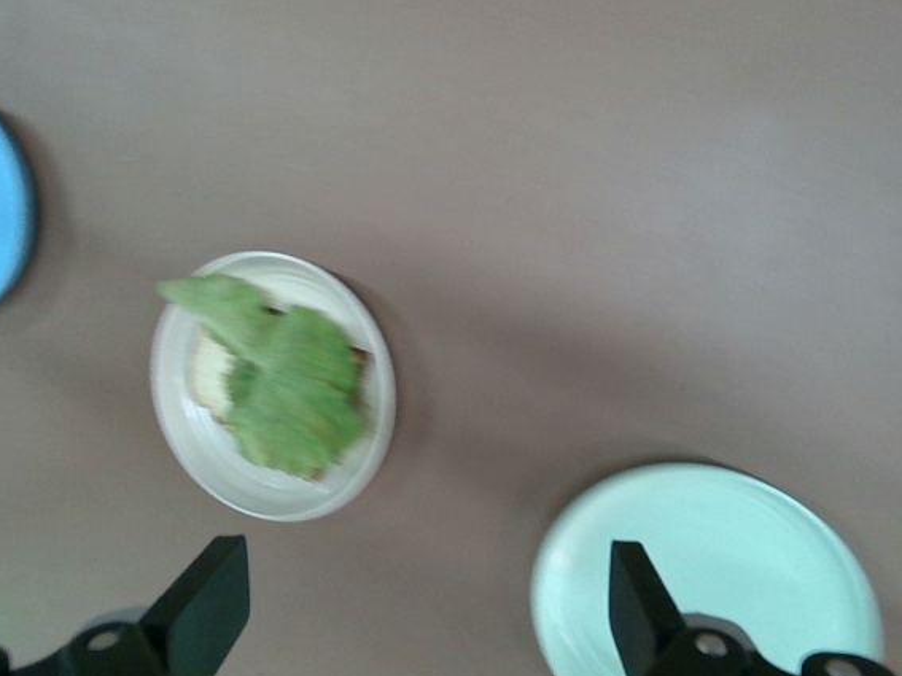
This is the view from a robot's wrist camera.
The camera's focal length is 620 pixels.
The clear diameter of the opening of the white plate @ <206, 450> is 183 millimetres.
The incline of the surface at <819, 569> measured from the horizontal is 23°.
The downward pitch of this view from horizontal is 71°.
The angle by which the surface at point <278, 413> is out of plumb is 81°.
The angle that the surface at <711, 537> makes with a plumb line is 87°.
